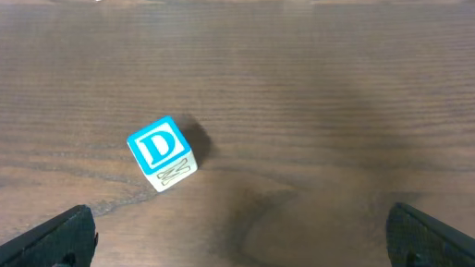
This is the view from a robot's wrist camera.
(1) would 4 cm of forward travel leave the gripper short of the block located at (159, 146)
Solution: yes
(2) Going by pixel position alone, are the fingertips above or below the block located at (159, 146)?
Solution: below
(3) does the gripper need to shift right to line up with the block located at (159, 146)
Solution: no
